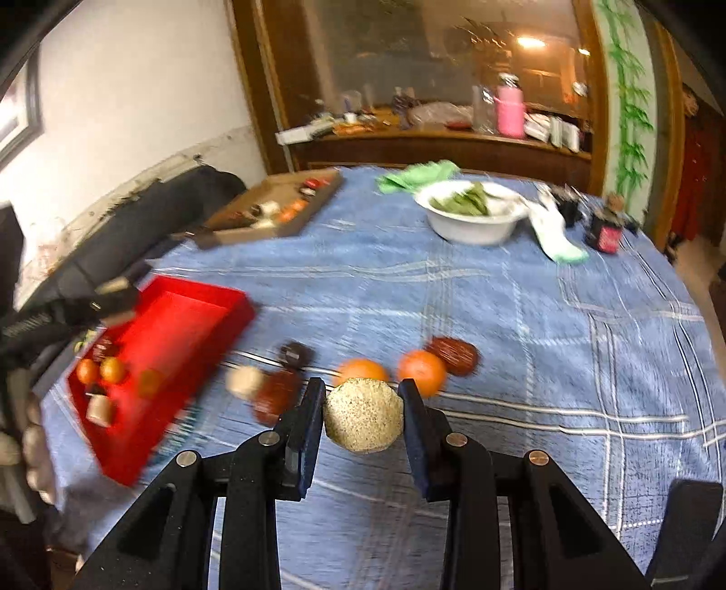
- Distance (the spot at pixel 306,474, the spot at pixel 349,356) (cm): 16.1
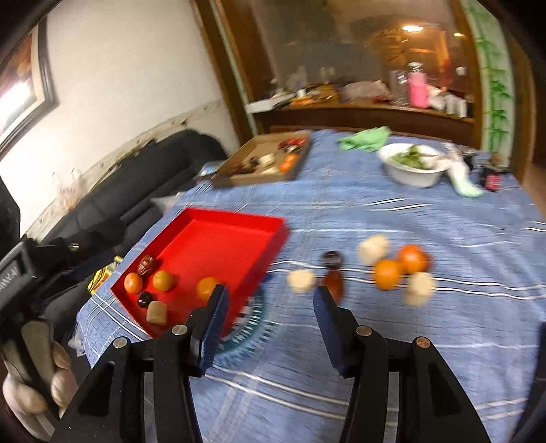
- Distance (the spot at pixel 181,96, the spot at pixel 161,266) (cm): 146.0
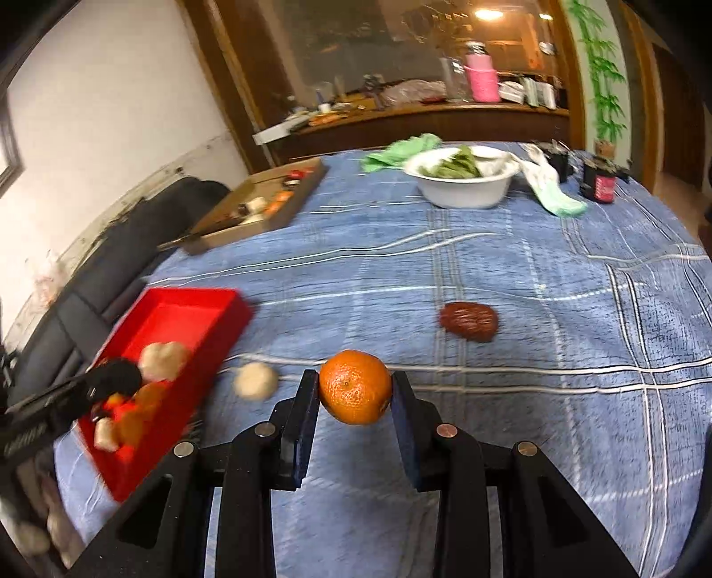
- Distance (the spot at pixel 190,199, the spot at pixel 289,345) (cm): 124.2
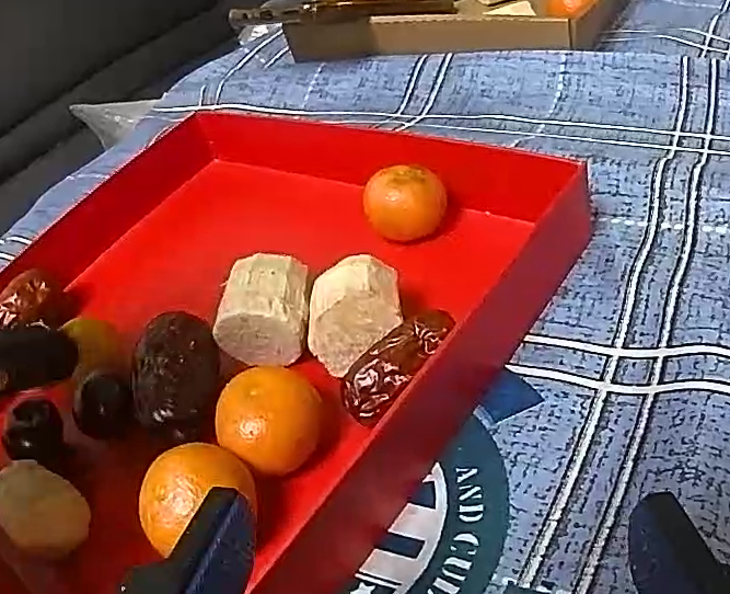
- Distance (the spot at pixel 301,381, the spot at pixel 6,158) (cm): 103.8
